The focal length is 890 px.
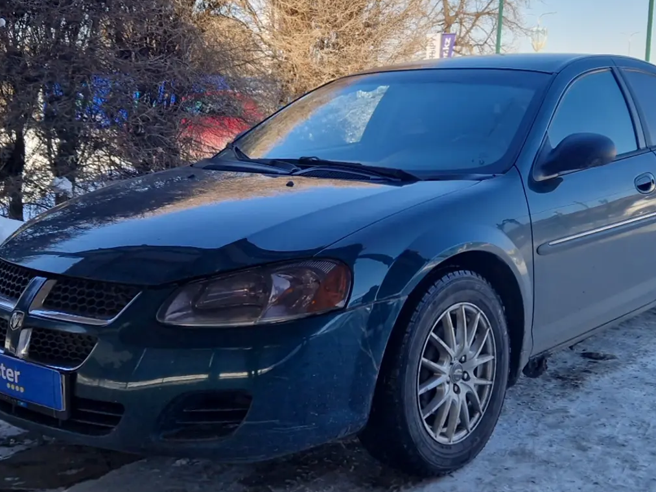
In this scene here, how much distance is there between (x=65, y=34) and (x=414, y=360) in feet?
17.5

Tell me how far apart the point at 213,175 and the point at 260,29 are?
34.0 feet

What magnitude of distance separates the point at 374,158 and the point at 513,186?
2.01 feet

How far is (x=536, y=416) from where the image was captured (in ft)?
12.2

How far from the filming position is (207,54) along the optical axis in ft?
28.2

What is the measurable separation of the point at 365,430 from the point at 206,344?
66 centimetres

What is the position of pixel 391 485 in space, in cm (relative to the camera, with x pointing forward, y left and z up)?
(308, -22, -82)

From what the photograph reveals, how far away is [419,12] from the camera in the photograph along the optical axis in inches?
603

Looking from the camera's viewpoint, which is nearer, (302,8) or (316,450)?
(316,450)

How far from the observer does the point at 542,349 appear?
11.8ft

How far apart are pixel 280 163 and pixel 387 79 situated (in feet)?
2.71

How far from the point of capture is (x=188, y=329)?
2.63 m

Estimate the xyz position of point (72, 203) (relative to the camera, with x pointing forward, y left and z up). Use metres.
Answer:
(3.55, 1.00, 0.17)

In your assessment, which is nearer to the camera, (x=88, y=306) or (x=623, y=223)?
(x=88, y=306)

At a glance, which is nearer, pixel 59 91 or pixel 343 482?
pixel 343 482

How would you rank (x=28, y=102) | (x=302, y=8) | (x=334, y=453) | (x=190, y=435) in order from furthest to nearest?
(x=302, y=8) > (x=28, y=102) > (x=334, y=453) > (x=190, y=435)

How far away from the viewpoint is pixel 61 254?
2938mm

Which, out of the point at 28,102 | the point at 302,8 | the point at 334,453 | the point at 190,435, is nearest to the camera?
the point at 190,435

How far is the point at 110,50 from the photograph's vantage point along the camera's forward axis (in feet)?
24.8

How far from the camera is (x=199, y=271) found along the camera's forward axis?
268 centimetres

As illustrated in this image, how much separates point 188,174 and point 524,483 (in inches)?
74.3

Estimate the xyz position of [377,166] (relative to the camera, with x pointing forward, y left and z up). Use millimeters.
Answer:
(3590, -202, 323)

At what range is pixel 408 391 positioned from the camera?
9.48 ft
